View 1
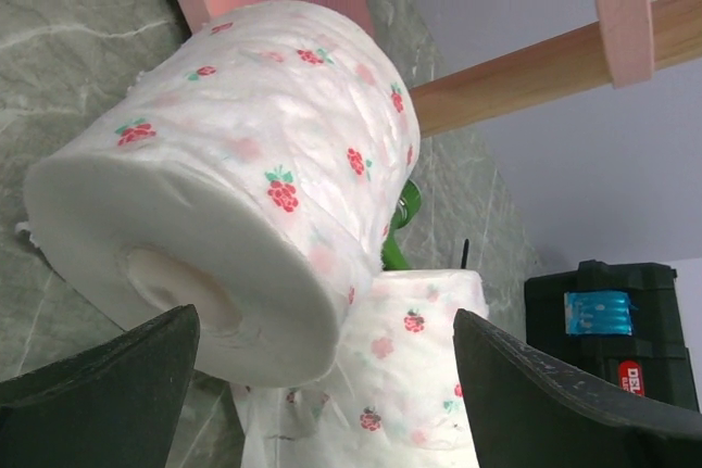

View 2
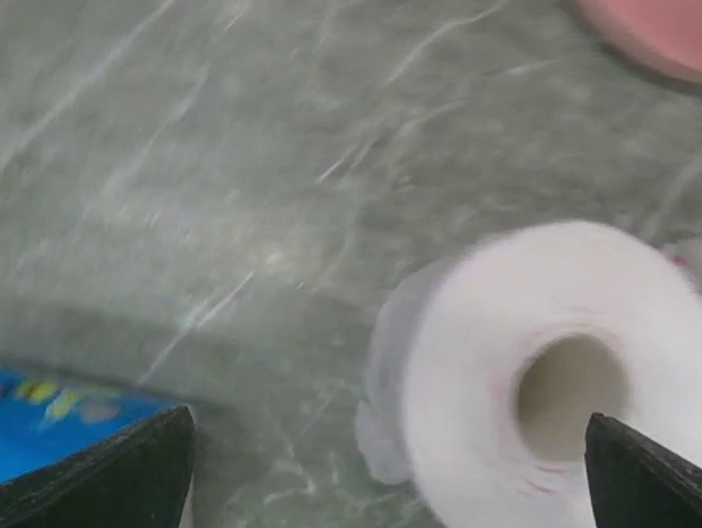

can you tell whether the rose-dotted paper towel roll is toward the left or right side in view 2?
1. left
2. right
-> 2
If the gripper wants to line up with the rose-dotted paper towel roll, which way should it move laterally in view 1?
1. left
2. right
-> 1
